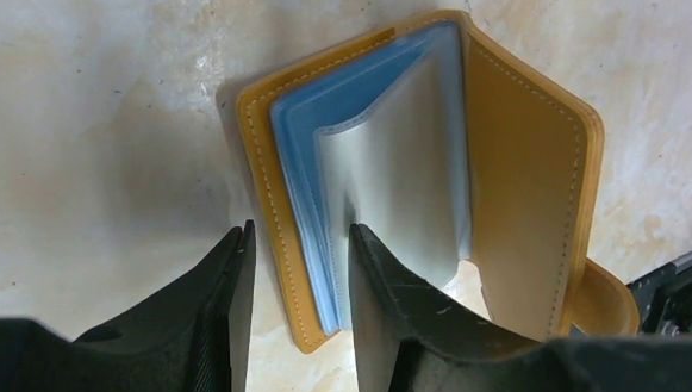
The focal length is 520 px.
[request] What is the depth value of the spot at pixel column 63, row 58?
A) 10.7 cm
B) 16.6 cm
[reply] A)
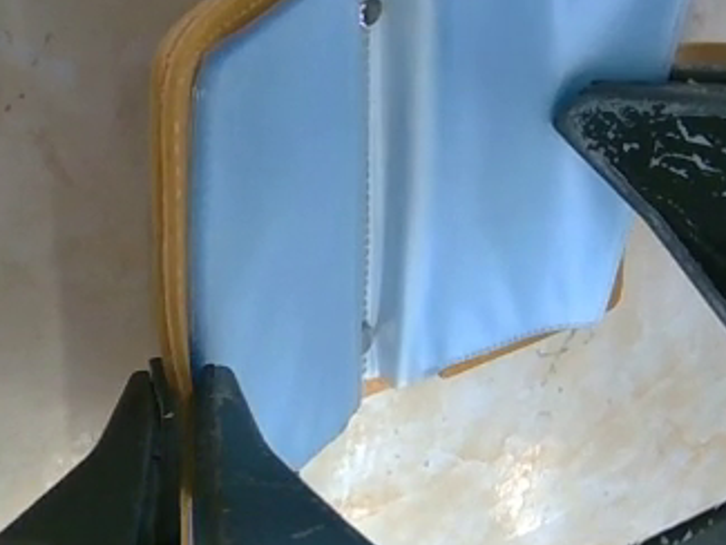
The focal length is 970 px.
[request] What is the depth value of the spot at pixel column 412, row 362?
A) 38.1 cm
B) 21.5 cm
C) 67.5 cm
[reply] B)
